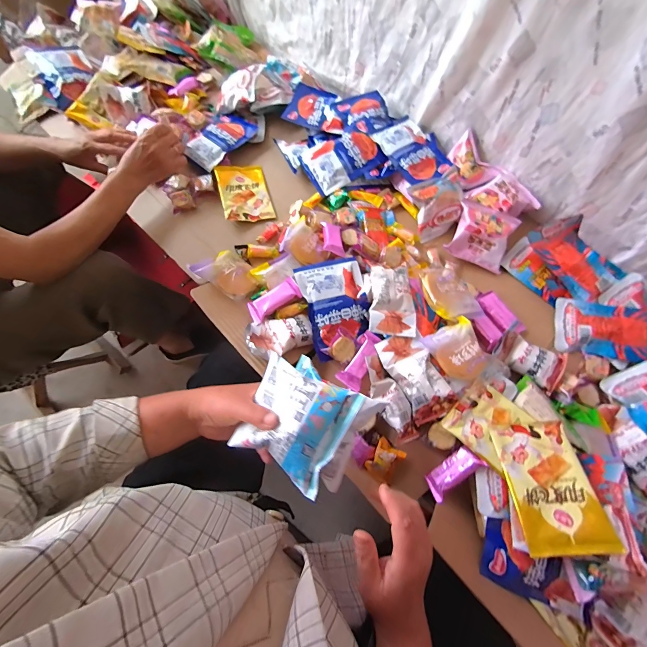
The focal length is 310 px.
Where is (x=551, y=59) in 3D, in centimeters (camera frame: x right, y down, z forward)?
(35.2, -40.7, 48.0)

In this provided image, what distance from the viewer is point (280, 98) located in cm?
72.8

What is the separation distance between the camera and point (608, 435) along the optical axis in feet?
1.64

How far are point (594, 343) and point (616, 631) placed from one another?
15.77 inches

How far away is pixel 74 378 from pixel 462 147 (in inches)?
47.72

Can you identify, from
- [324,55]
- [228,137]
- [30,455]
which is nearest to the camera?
[30,455]

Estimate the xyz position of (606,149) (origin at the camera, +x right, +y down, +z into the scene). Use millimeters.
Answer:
(447, -275, 492)

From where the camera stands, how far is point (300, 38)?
795 millimetres

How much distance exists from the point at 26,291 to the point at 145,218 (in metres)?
0.26

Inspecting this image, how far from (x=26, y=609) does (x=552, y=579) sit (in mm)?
540

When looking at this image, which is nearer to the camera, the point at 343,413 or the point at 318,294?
the point at 343,413

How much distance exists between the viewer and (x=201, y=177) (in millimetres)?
679

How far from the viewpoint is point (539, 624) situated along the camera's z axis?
0.38 metres

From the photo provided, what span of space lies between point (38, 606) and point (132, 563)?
2.19 inches

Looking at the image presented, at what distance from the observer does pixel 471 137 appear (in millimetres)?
626

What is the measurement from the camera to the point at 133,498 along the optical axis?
251mm

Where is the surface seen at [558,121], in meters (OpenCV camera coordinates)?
(0.393, -0.337, 0.520)

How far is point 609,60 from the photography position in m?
0.44

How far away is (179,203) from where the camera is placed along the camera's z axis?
2.140ft

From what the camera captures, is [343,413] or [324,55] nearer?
[343,413]

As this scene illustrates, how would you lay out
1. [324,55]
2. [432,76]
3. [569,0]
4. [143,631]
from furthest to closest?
[324,55]
[432,76]
[569,0]
[143,631]

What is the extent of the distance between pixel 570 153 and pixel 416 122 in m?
0.31

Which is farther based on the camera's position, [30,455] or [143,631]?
[30,455]
